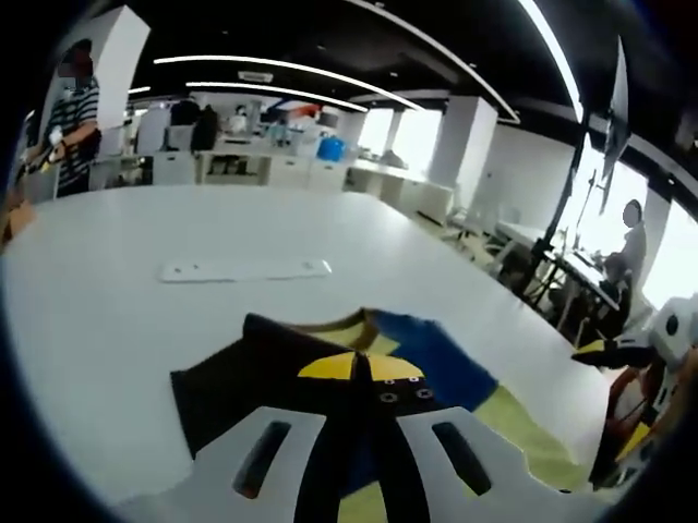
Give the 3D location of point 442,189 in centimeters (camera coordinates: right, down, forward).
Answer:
(121.4, -101.2, 312.8)

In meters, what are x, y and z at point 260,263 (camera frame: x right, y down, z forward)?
(-0.172, 0.008, 0.380)

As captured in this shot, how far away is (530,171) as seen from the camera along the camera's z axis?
312.7 centimetres

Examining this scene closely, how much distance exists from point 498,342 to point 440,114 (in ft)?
16.848

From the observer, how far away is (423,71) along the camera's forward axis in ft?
9.920

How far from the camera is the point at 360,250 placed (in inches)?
20.56

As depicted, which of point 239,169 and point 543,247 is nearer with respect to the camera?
point 543,247

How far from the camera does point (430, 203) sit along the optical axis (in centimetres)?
335.0

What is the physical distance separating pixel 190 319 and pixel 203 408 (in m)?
0.126

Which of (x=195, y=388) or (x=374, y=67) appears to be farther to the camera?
(x=374, y=67)

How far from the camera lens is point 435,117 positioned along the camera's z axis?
414.2cm

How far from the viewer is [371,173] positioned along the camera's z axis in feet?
9.884

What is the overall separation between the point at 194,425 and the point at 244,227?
17.35 inches

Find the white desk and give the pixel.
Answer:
[131, 316]

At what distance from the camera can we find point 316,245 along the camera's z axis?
493 millimetres

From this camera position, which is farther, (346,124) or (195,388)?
(346,124)

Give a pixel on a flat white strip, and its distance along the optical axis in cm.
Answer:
(245,269), 35.3 cm

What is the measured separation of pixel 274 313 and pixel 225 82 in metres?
6.139

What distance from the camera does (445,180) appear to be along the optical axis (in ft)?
12.058
